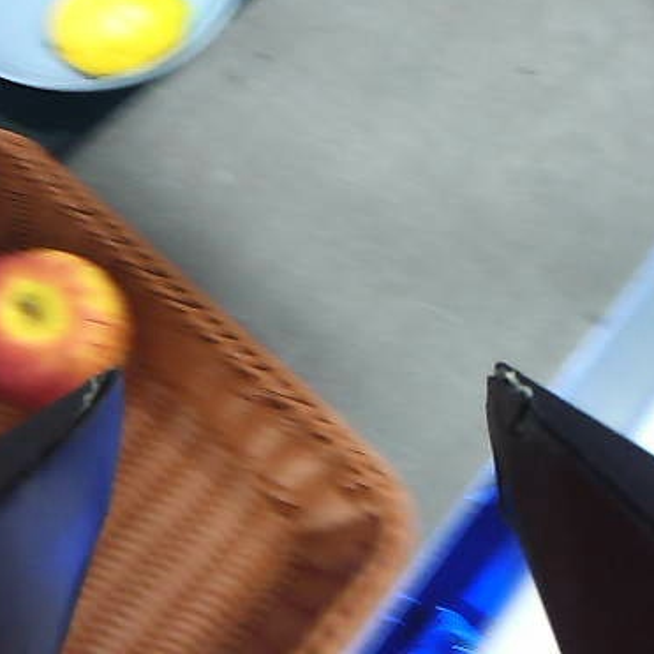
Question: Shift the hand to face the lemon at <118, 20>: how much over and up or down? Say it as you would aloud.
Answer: Ten centimetres to the left / three centimetres up.

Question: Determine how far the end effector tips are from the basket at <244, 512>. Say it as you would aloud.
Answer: Twenty-eight centimetres.

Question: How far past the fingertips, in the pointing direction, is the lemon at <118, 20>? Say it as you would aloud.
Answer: Thirty-four centimetres.

